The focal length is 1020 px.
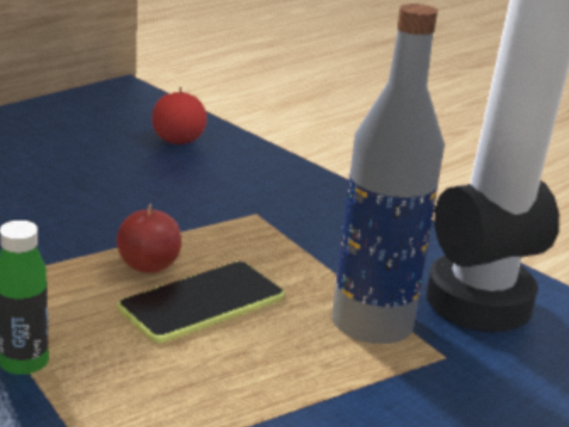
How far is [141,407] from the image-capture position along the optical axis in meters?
0.834

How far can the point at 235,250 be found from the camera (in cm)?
107.7

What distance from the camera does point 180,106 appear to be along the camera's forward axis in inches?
50.03

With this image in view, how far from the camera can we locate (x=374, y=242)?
0.904 meters

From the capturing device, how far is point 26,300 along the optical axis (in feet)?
2.694

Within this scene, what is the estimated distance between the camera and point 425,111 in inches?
34.15

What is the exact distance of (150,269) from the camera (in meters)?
1.001
